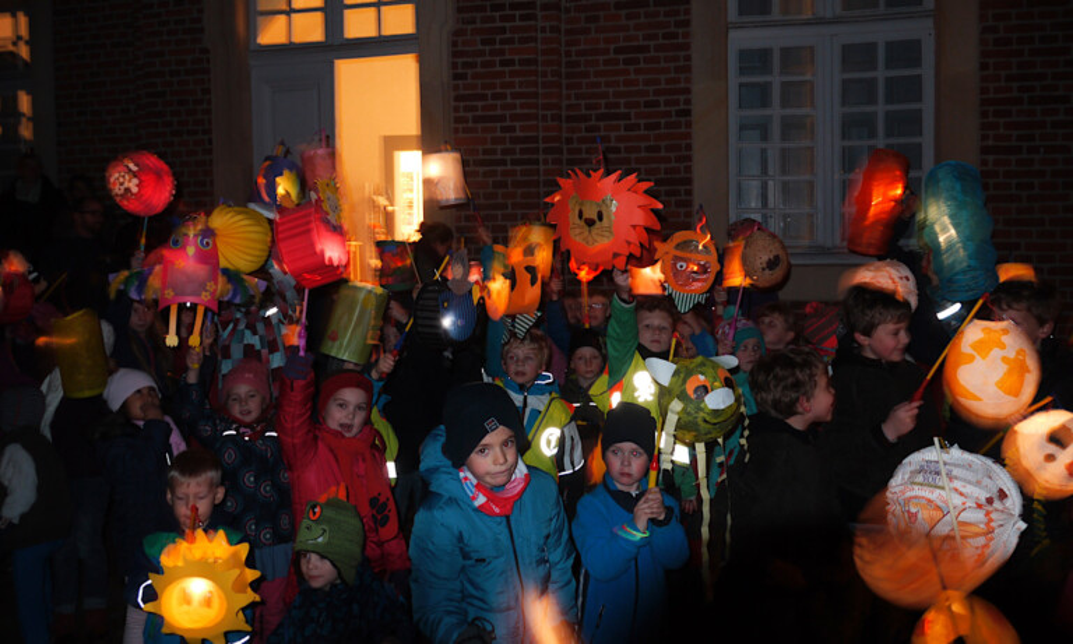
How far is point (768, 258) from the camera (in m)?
5.102
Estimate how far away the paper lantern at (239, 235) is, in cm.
413.3
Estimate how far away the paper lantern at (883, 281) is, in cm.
422.3
